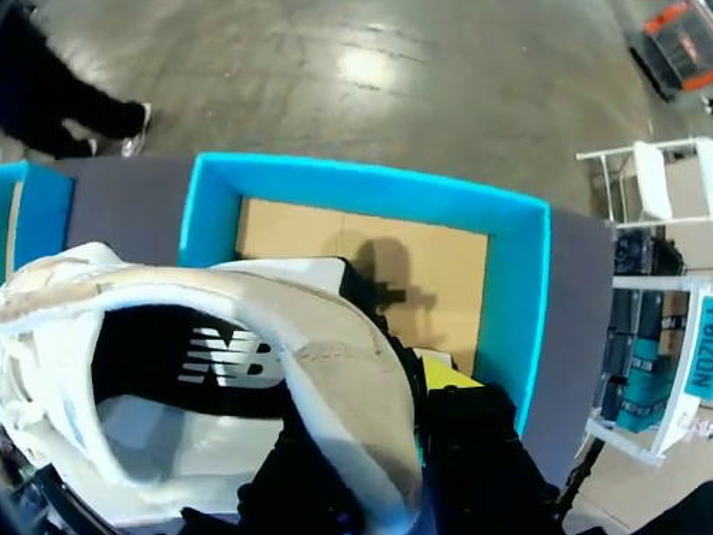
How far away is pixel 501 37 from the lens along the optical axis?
1243 millimetres

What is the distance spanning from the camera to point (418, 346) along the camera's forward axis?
403 millimetres

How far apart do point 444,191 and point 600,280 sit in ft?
1.38

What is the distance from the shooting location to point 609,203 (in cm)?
117.8

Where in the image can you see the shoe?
(338, 381)

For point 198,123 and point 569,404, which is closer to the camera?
point 569,404

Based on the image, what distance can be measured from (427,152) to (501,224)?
97.8 centimetres

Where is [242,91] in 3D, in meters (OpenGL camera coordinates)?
(-0.567, 0.802, -1.150)

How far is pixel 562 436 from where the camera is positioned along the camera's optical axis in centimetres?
42.6

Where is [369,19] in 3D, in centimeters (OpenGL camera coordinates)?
(1.5, 132.5, -119.3)

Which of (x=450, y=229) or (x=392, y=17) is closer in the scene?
(x=450, y=229)

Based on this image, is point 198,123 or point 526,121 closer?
point 198,123

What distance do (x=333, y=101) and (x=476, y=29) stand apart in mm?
1032

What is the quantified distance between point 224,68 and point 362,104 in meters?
0.76

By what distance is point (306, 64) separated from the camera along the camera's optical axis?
117.1 cm

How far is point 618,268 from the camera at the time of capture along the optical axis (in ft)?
3.57

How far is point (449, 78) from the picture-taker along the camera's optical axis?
1215mm

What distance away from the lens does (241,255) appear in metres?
0.39
